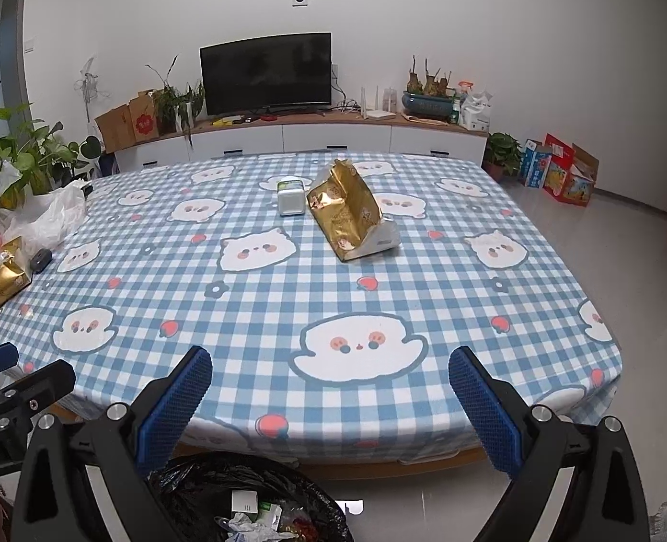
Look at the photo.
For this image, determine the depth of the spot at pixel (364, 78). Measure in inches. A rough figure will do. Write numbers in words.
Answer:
fifty-six inches
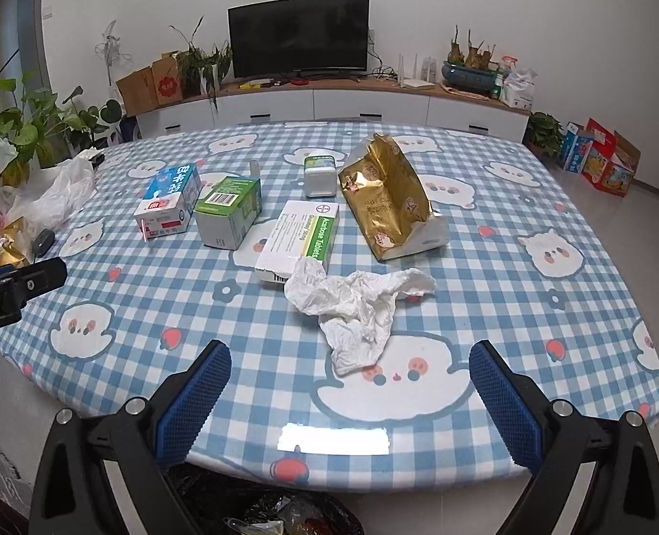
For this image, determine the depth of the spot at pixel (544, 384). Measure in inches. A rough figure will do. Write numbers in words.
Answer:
eight inches
